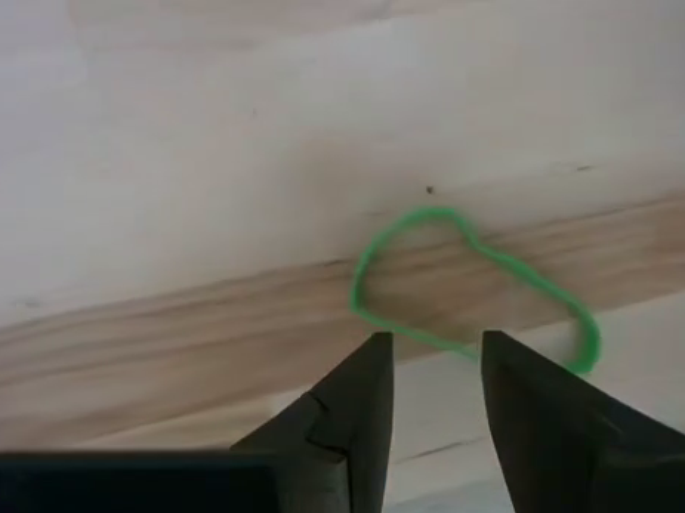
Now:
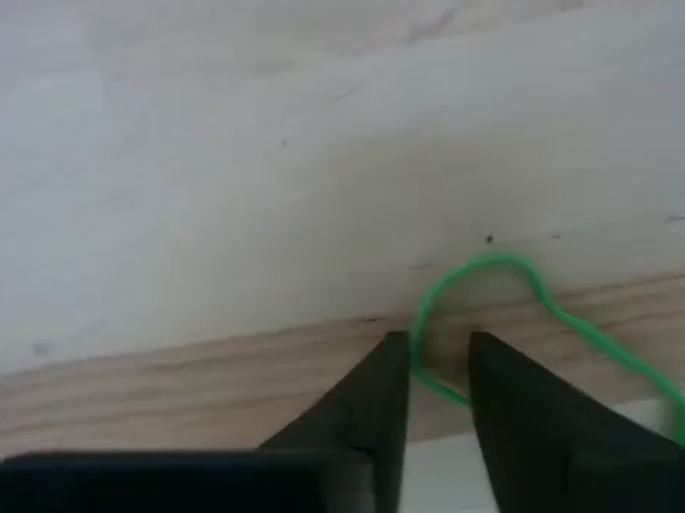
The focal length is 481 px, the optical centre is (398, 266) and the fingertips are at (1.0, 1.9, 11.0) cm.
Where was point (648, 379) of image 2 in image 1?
[564, 304]
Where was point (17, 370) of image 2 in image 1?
[9, 323]
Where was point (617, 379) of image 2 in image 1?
[537, 304]
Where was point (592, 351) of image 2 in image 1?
[517, 282]
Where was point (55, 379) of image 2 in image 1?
[46, 329]
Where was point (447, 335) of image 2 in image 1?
[390, 275]
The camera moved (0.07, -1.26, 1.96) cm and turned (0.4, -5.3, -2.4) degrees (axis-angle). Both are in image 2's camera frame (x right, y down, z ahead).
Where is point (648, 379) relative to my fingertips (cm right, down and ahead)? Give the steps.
Match in image 1: (564, 304)
Lens distortion: small
Without the rotation = (564, 304) rotated by (-0.4, 5.3, 2.4) degrees = (614, 317)
Shift in y = 317 − 379 = -62 px
Pixels from centre = 317 − 266 = 51 px
Depth = (focal length × move down − pixels from centre × move ahead) ÷ shift = (481 × (-1.26) − 51 × 1.96) ÷ (-62) = (-606.06 − 99.96) ÷ (-62) = -706.02 ÷ (-62) = 11.4 cm
Right of the camera = (x − centre x) × depth ÷ focal length = (648 − 398) × 11.4 ÷ 481 = 5.9 cm
Down from the camera = (y − centre y) × depth ÷ focal length = (379 − 266) × 11.4 ÷ 481 = 2.7 cm
From the fingertips = (right, down, depth) − fingertips = (5.9, 2.7, 11.4) − (1.0, 1.9, 11.0) = (4.9, 0.8, 0.4) cm
Between the fingers? maybe
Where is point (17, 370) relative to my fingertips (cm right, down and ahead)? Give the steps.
Match in image 1: (9, 323)
Lens distortion: small
Without the rotation = (9, 323) rotated by (-0.4, 5.3, 2.4) degrees = (75, 308)
Shift in y = 308 − 370 = -62 px
Pixels from centre = 308 − 266 = 42 px
Depth = (focal length × move down − pixels from centre × move ahead) ÷ shift = (481 × (-1.26) − 42 × 1.96) ÷ (-62) = (-606.06 − 82.32) ÷ (-62) = -688.38 ÷ (-62) = 11.1 cm
Right of the camera = (x − centre x) × depth ÷ focal length = (17 − 398) × 11.1 ÷ 481 = -8.8 cm
Down from the camera = (y − centre y) × depth ÷ focal length = (370 − 266) × 11.1 ÷ 481 = 2.4 cm
From the fingertips = (right, down, depth) − fingertips = (-8.8, 2.4, 11.1) − (1.0, 1.9, 11.0) = (-9.8, 0.5, 0.1) cm
Between the fingers? no
